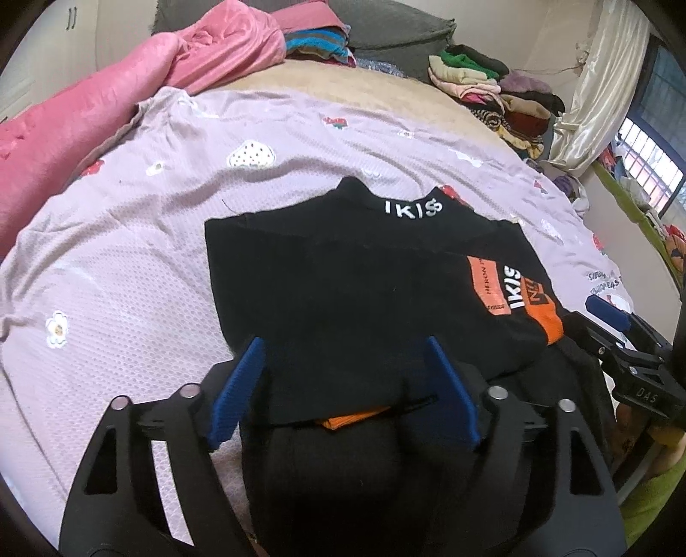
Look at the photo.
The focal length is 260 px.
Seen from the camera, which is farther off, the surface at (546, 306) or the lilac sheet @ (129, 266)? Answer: the surface at (546, 306)
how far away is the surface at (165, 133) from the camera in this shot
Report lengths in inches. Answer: About 12.7 in.
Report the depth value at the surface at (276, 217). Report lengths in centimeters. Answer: Roughly 22.3 cm.
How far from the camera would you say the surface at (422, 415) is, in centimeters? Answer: It's about 15.5 cm away.
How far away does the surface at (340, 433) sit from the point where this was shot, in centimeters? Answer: It's 13.8 cm away.
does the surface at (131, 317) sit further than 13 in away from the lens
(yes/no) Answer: no
